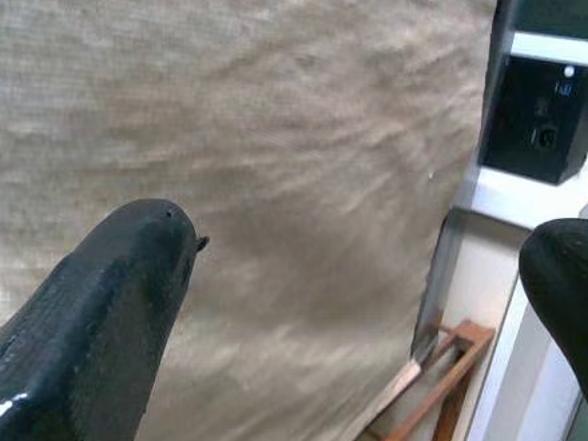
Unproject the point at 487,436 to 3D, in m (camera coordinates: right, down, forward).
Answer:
(0.233, 0.260, 0.648)

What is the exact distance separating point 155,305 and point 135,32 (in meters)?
0.084

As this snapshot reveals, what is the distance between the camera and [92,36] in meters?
0.129

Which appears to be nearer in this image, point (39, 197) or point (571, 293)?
point (571, 293)

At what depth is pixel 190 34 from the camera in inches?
5.79

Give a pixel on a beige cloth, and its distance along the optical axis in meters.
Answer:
[199, 112], 0.158 meters

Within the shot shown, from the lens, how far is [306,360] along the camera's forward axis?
263 millimetres

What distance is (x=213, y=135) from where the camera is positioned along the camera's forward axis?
164 mm

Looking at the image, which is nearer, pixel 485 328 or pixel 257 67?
pixel 257 67

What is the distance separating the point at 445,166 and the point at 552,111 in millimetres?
341

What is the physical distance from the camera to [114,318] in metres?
0.066

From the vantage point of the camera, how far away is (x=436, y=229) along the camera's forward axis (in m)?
0.369

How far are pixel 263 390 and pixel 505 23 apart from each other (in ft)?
1.002

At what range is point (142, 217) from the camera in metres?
0.085

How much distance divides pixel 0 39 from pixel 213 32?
0.055 metres

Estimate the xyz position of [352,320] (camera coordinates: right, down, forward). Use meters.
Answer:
(0.032, 0.054, 0.296)

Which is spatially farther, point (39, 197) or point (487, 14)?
point (487, 14)

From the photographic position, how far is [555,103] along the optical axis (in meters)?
0.592
